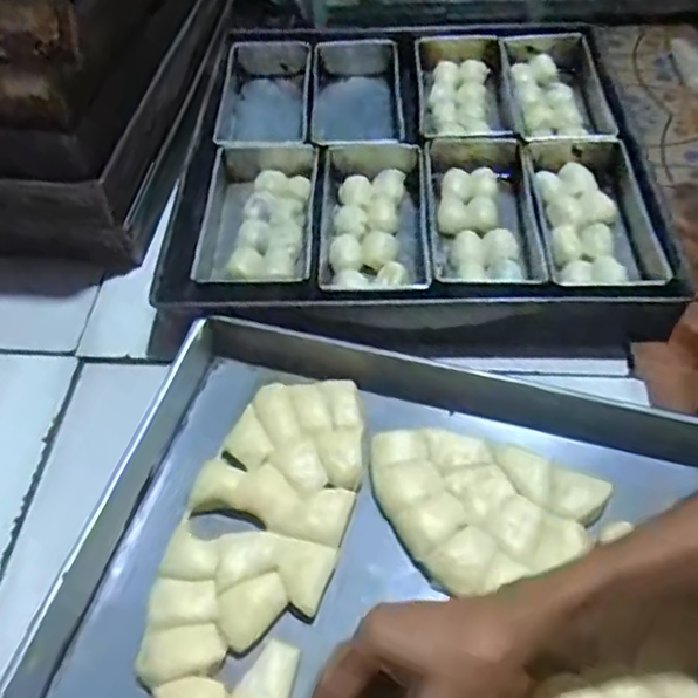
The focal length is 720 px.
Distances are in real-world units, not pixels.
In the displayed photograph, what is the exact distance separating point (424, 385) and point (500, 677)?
24.9 cm

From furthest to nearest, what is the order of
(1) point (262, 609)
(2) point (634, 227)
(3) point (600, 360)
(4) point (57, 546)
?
(2) point (634, 227) > (3) point (600, 360) > (4) point (57, 546) > (1) point (262, 609)

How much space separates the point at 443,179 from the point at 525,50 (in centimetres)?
25.5

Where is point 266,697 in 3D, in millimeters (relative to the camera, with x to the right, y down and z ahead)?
(-52, 218, 471)

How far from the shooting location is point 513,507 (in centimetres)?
53.7

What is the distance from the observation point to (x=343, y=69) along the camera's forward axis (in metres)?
0.898

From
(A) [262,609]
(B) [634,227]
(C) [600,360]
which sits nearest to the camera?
(A) [262,609]

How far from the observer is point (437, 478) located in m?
0.555

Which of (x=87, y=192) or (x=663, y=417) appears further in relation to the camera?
(x=87, y=192)

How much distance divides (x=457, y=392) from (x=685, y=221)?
96.7 centimetres

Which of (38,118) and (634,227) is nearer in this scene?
(38,118)

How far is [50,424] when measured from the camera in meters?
0.621

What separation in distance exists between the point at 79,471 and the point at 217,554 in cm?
15.4

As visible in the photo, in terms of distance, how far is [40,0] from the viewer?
0.494 meters

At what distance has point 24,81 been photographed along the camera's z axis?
55.2 centimetres

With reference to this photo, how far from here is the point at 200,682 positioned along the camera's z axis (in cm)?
48.2

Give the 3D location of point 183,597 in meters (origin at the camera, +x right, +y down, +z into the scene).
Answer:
(-0.114, 0.170, 0.509)

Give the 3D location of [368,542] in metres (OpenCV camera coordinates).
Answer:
(0.014, 0.139, 0.532)

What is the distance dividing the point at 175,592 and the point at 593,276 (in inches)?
17.57

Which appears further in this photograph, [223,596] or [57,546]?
[57,546]

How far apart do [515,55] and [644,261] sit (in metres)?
0.342

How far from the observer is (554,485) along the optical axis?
53.4cm

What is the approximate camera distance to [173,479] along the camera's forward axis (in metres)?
0.584
